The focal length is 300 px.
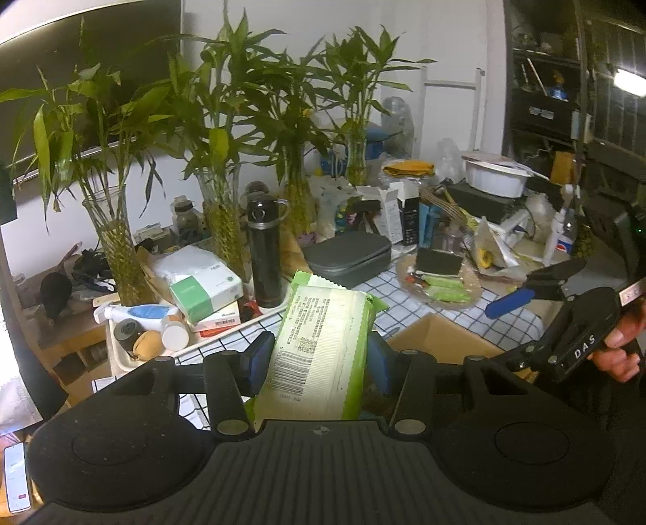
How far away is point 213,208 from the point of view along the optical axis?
0.634 meters

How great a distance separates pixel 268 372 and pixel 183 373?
5.2 centimetres

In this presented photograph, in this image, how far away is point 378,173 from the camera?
109.5cm

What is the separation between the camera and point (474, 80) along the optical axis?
40.28 inches

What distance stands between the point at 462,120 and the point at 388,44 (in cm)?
66.2

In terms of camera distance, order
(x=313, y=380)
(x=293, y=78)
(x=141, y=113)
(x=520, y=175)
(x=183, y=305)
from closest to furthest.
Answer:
(x=313, y=380) < (x=141, y=113) < (x=183, y=305) < (x=293, y=78) < (x=520, y=175)

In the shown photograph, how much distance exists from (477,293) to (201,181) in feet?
2.297

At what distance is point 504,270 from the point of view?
0.667 metres

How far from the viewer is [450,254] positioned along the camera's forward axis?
74.0 cm

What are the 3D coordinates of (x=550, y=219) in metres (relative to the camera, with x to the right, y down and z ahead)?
(0.854, -0.185, 0.865)

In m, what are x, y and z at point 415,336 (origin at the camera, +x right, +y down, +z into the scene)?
(0.121, 0.087, 0.365)

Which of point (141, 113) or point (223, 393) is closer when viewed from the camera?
point (223, 393)

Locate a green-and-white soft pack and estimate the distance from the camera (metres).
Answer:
(323,343), 0.135 metres

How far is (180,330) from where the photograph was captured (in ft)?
1.653

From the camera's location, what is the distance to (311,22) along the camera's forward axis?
41.24 inches

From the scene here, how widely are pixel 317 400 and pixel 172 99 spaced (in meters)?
0.575

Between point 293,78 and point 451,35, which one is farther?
point 451,35

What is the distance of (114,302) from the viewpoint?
23.71 inches
